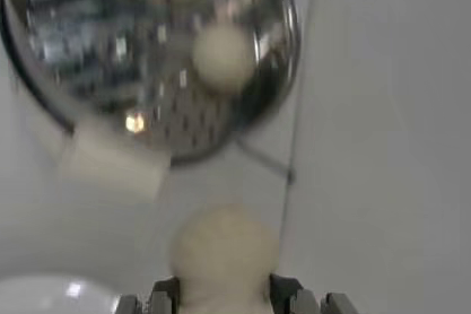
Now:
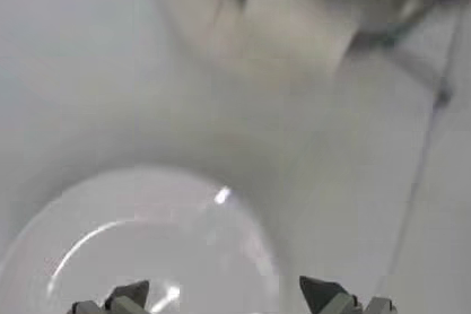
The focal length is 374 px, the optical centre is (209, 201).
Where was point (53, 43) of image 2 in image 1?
out of view
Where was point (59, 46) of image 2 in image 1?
out of view
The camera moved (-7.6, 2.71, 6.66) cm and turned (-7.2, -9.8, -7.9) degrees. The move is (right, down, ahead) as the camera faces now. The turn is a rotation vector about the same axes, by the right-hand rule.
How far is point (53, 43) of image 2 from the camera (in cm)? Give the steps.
Match in image 1: out of view, so can't triangulate
Depth: about 38.5 cm
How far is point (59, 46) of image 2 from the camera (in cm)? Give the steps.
Match in image 1: out of view, so can't triangulate
Depth: about 38.6 cm
